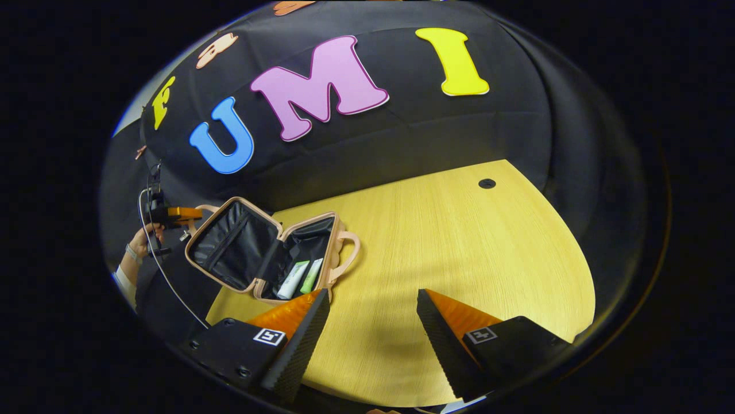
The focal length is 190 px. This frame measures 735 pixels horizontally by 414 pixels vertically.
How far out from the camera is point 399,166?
1.892 ft

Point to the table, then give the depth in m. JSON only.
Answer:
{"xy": [459, 247], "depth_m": 0.350}

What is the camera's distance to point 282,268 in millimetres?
494

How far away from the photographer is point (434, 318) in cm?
9.4

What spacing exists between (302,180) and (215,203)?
52.2 cm

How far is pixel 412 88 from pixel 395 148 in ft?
0.726

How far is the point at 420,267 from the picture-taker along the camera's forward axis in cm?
35.6

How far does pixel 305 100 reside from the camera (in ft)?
1.328

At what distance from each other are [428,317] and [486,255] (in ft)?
0.911

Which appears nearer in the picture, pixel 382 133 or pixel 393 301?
pixel 393 301

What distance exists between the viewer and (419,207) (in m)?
0.507

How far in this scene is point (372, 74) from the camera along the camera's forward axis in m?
0.351

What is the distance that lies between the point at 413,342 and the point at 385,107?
0.606 meters

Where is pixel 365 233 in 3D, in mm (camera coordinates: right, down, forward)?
(-9, 69, 514)

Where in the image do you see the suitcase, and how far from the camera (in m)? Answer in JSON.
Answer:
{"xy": [262, 253], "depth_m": 0.511}

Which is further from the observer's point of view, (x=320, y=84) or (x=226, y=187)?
(x=226, y=187)

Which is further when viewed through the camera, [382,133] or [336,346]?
[382,133]

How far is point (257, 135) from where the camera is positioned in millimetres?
479

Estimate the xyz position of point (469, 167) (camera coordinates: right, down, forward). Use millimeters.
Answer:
(356, -180, 556)
